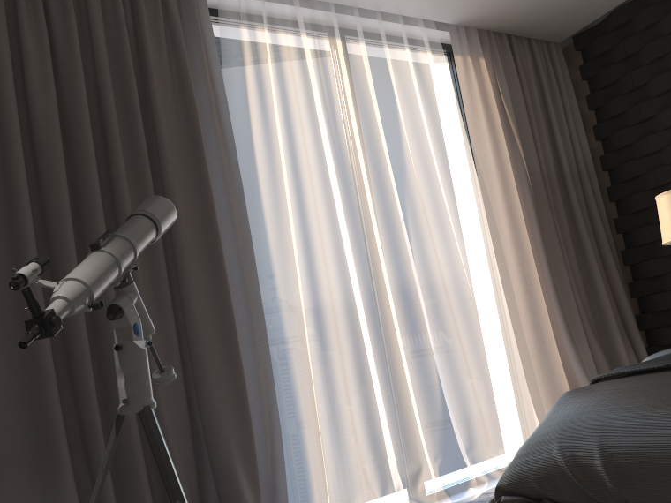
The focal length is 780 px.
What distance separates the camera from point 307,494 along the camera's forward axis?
129 inches

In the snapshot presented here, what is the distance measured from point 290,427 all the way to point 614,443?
5.76 feet

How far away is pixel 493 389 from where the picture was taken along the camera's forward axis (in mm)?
3951

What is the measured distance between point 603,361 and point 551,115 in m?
1.51

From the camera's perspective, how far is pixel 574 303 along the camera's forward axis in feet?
14.0

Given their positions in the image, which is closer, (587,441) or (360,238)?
(587,441)

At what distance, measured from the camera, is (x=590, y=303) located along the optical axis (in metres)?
4.44

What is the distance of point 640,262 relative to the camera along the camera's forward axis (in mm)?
4445

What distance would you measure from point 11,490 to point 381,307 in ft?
5.39

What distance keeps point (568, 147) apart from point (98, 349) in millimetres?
3013

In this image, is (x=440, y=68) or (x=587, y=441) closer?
(x=587, y=441)

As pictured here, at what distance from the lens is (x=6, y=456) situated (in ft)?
8.79

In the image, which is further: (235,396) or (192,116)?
(192,116)

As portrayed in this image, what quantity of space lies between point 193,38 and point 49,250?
109 centimetres

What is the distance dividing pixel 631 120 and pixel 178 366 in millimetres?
2943

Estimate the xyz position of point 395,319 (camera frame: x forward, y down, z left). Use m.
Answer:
(3.65, 0.32, -0.28)

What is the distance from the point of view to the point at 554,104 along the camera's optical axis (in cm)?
471

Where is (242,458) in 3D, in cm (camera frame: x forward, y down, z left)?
(295, 75, 33)

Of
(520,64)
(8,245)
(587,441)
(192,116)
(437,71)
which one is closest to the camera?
(587,441)

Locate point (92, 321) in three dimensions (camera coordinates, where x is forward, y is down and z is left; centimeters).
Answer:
(293, 25, 85)

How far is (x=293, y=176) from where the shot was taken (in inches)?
142

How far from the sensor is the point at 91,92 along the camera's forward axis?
3147 mm

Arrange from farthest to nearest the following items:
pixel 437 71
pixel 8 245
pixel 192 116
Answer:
pixel 437 71 > pixel 192 116 > pixel 8 245
